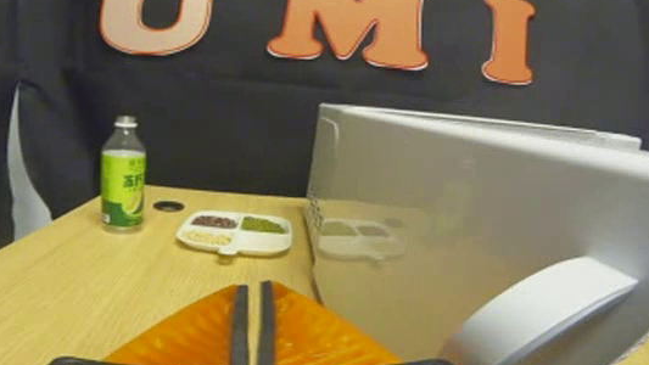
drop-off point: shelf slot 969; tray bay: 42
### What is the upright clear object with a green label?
A plastic bottle

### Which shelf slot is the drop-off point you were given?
The drop-off point is shelf slot 969.

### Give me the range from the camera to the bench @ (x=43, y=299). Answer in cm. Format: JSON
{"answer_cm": 29.8}

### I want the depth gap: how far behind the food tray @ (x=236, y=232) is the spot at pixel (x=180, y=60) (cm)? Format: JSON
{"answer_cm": 22.4}

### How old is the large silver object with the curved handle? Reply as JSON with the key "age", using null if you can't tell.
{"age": null}

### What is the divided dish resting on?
The divided dish is resting on a light wooden table.

